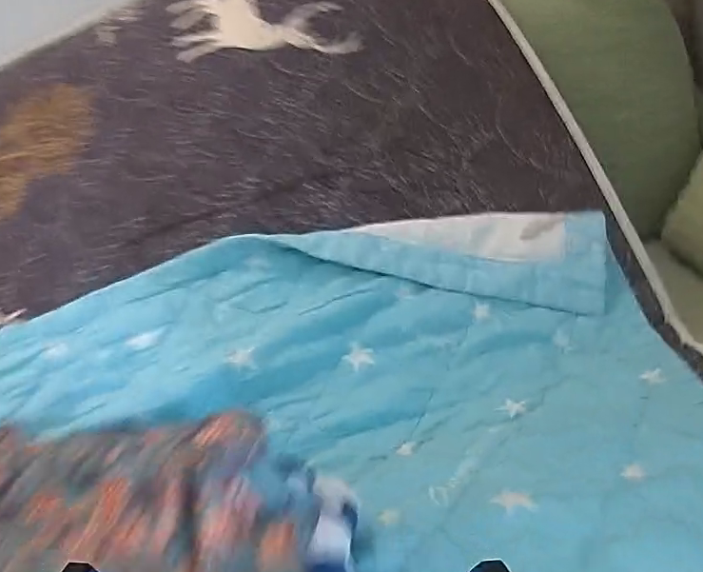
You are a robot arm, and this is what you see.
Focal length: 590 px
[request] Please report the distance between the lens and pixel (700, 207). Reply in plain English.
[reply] The camera is 662 millimeters from pixel (700, 207).
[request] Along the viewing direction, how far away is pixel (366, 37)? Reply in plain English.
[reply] 720 millimeters from the camera.
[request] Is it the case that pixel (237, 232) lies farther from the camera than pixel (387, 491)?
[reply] yep
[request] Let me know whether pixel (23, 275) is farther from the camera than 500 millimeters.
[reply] yep
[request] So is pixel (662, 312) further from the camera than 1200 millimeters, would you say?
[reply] nope
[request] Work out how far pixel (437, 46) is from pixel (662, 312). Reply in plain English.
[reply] Somewhere around 414 millimeters.
